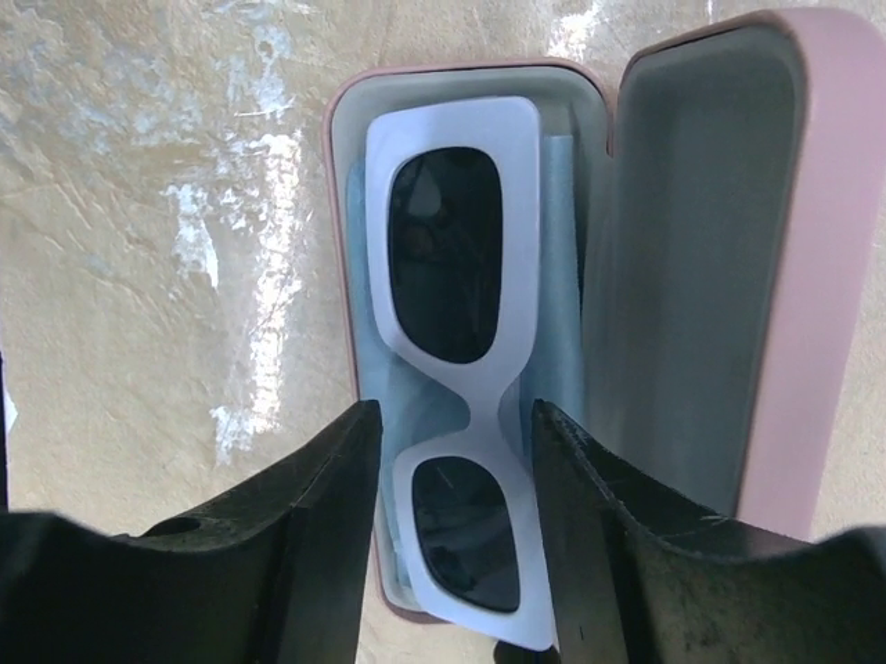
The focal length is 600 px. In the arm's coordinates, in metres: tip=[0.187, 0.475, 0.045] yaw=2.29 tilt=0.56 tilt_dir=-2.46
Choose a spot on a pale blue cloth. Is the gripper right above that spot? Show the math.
Pale blue cloth: pixel (425, 414)
Where the gripper would land: (451, 434)
Error right in the picture ≈ -0.007 m
Error up in the picture ≈ 0.004 m
Picture right, in the arm's axes = (cos(yaw), sin(yaw)) = (cos(2.29), sin(2.29)) = (-0.659, 0.752)
Picture up, in the arm's axes = (-sin(yaw), cos(yaw)) = (-0.752, -0.659)
Move = error right · picture right + error up · picture up = -0.007 · (-0.659, 0.752) + 0.004 · (-0.752, -0.659) = (0.002, -0.008) m
Target = tip + move = (0.187, 0.475) + (0.002, -0.008) = (0.189, 0.467) m
Distance to move = √(0.002² + (-0.008)²) = 0.008 m
Lined up (within 0.02 m)? 0.008 < 0.02, so yes
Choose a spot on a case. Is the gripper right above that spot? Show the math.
Case: pixel (731, 159)
Where the gripper would land: (451, 434)
Error right in the picture ≈ 0.041 m
Error up in the picture ≈ 0.066 m
Picture right, in the arm's axes = (cos(yaw), sin(yaw)) = (cos(2.29), sin(2.29)) = (-0.659, 0.752)
Picture up, in the arm's axes = (-sin(yaw), cos(yaw)) = (-0.752, -0.659)
Move = error right · picture right + error up · picture up = 0.041 · (-0.659, 0.752) + 0.066 · (-0.752, -0.659) = (-0.077, -0.013) m
Target = tip + move = (0.187, 0.475) + (-0.077, -0.013) = (0.110, 0.462) m
Distance to move = √((-0.077)² + (-0.013)²) = 0.078 m
Lined up (within 0.02 m)? 0.078 ≥ 0.02, so no
